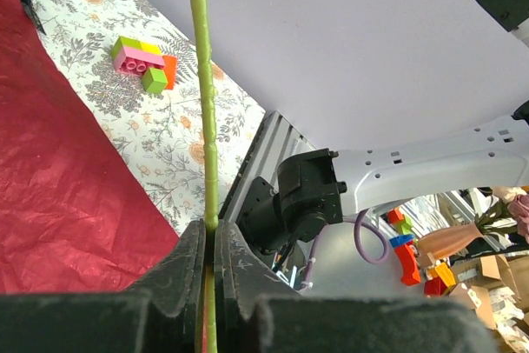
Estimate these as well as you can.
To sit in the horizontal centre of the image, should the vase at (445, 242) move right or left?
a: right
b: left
b
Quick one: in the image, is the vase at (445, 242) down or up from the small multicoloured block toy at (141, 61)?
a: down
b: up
a
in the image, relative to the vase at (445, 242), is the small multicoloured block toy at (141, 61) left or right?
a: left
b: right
a
